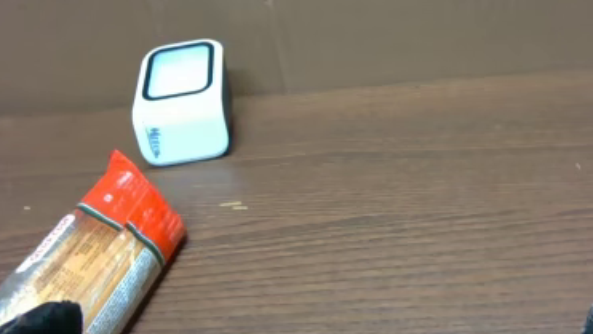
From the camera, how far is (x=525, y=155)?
1.434 ft

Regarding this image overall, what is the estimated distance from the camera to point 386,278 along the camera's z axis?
1.132 ft

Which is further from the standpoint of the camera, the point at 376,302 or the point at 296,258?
the point at 296,258

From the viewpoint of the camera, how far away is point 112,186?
0.386 meters

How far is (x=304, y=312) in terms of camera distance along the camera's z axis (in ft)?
1.091

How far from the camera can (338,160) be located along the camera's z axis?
48.4 cm

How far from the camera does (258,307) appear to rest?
344 millimetres

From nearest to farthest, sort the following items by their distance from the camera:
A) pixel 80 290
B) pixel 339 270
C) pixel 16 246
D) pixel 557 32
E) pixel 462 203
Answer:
pixel 80 290 → pixel 339 270 → pixel 462 203 → pixel 16 246 → pixel 557 32

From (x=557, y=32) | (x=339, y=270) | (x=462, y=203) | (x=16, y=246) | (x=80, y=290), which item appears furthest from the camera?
(x=557, y=32)

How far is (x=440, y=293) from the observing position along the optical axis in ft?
1.067

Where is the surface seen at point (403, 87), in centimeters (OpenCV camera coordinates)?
(12.7, -9.5, 60.3)

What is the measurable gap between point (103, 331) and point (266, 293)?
102 mm

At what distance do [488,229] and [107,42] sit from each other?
520 millimetres

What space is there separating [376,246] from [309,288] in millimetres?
59

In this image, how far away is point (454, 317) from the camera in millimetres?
307

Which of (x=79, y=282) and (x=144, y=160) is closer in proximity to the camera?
(x=79, y=282)

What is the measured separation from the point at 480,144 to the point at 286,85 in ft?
0.876

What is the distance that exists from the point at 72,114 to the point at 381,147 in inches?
17.40

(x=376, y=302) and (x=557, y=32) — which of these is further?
(x=557, y=32)

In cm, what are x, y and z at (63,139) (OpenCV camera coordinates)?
(-28.2, -3.4, 64.4)

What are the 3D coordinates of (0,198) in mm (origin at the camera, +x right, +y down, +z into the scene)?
(-295, 31, 536)

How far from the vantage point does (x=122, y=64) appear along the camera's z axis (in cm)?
67.6

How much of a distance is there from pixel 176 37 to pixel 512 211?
0.448 m
